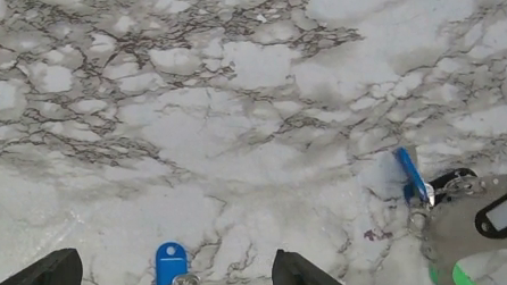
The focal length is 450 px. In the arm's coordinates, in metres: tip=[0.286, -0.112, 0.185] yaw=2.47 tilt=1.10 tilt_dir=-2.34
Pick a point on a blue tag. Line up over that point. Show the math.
Blue tag: at (171, 259)
Going straight down, the gripper lands at: (142, 283)
Error right in the image ≈ 0.020 m
Error up in the image ≈ 0.017 m
Image right, in the arm's axes = (cos(yaw), sin(yaw)) = (cos(2.47), sin(2.47)) = (-0.783, 0.622)
Image up, in the arm's axes = (-sin(yaw), cos(yaw)) = (-0.622, -0.783)
Move = error right · image right + error up · image up = 0.020 · (-0.783, 0.622) + 0.017 · (-0.622, -0.783) = (-0.026, -0.001) m
Target = tip + move = (0.286, -0.112) + (-0.026, -0.001) = (0.260, -0.113) m
Length of the move = √((-0.026)² + (-0.001)²) = 0.026 m
Lined up before moving (within 0.02 m)? 0.026 ≥ 0.02, so no
